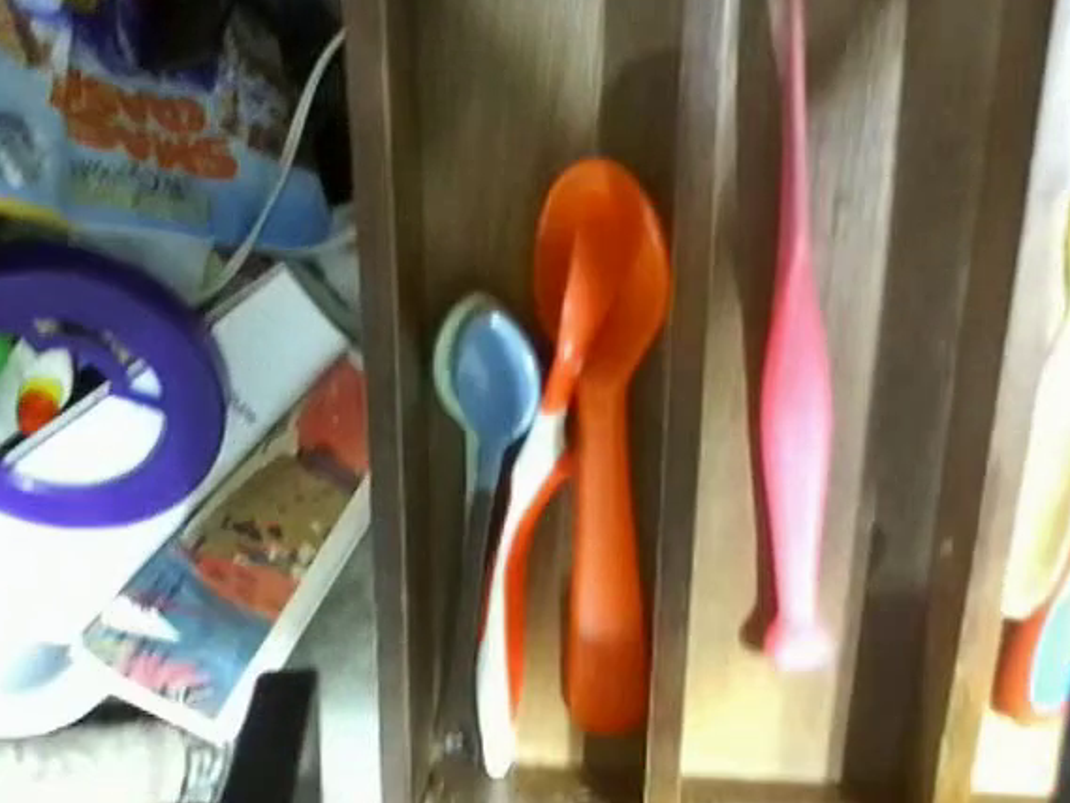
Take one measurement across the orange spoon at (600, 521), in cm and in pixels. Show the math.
Actual size ≈ 14.6 cm
Edges: (600, 158), (600, 732)
Apparent size = 732 - 158 = 574 px
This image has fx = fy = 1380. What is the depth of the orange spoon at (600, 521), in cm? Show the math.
Depth = focal length × actual size / apparent size = 1380 × 14.6 / 574 = 35.1 cm
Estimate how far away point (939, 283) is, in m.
0.327
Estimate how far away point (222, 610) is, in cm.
88.3
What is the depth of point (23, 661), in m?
0.934
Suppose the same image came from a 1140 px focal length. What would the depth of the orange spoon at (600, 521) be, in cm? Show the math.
Depth = focal length × actual size / apparent size = 1140 × 14.6 / 574 = 29.0 cm
